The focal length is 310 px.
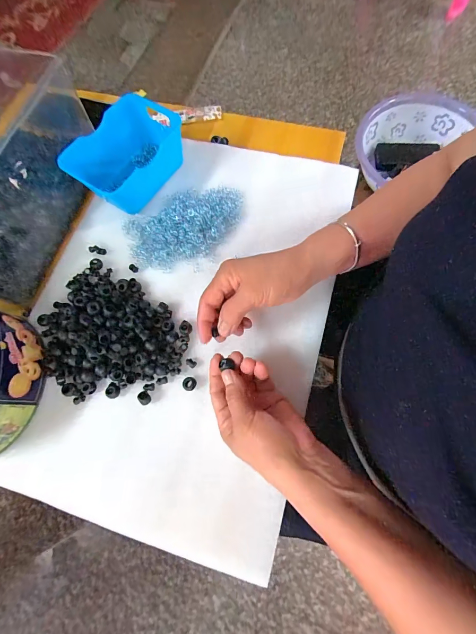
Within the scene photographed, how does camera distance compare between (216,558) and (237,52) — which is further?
(237,52)

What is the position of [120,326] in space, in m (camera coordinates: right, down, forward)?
(-0.136, 0.011, 0.375)

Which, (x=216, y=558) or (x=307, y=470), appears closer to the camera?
(x=307, y=470)

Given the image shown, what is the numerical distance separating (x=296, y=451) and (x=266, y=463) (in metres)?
0.029

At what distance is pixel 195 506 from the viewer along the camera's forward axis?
12.90 inches

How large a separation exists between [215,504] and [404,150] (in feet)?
2.832

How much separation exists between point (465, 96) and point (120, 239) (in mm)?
1378

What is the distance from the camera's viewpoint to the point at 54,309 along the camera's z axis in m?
0.421

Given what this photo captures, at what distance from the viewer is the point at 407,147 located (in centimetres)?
73.1

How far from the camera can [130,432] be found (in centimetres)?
36.5

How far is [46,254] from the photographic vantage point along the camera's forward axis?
16.91 inches

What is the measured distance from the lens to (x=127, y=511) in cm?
33.0

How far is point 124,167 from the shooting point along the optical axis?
45.3 cm

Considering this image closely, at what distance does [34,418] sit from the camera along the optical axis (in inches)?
15.04

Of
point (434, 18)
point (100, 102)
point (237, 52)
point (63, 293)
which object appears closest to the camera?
point (63, 293)

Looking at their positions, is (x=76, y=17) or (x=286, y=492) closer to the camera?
(x=286, y=492)

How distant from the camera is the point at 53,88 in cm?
110.1

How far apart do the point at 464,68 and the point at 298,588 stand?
1.781 meters

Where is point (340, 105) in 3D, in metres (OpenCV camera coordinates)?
(0.376, -0.766, 1.055)

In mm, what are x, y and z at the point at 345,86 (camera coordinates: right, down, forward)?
(399, -847, 1067)

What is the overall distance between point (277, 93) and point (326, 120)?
198mm

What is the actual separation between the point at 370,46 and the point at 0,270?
4.710ft

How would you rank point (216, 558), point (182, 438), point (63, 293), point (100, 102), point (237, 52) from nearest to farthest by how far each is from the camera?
1. point (216, 558)
2. point (182, 438)
3. point (63, 293)
4. point (100, 102)
5. point (237, 52)
